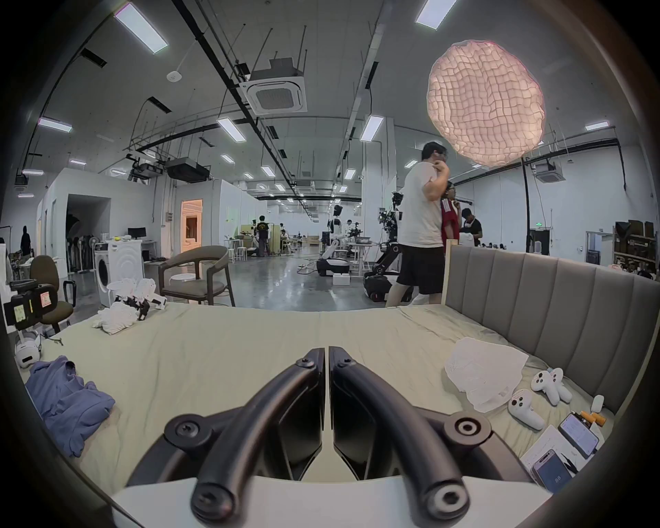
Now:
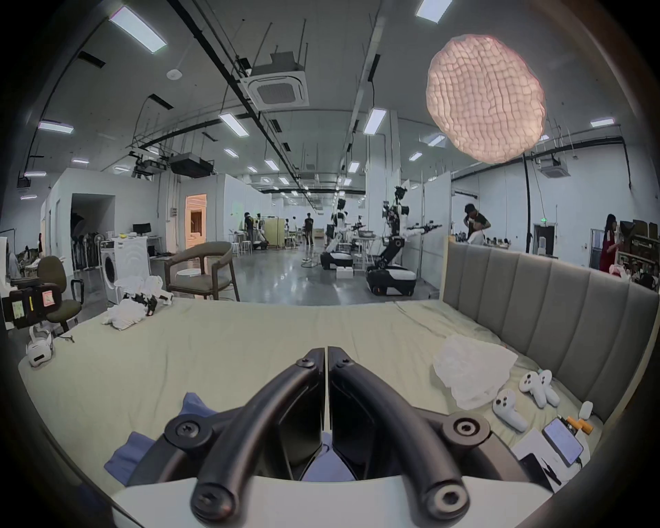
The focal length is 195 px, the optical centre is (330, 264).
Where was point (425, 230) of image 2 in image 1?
hidden
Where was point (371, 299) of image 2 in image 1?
[370, 305]
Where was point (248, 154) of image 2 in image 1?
[245, 160]
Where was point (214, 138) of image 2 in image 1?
[211, 144]
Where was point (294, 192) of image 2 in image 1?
[290, 199]
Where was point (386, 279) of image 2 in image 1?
[384, 285]
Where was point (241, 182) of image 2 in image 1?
[237, 188]
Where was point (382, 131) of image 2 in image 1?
[379, 138]
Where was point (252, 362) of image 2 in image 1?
[250, 370]
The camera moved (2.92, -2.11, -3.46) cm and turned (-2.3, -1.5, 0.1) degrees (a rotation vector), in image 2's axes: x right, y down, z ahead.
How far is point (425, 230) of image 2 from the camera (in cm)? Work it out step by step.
In image 1: hidden, so can't triangulate
Depth by eye ≈ 239.7 cm
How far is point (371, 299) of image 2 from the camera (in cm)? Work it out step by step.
In image 1: (370, 305)
Lens distortion: small
Corrected for the turn = (370, 305) rotated by (2.3, 1.5, -0.1) degrees = (375, 297)
Disparity in x = 375 - 371 = 4 px, too small to triangulate
Depth by eye ≈ 248.5 cm
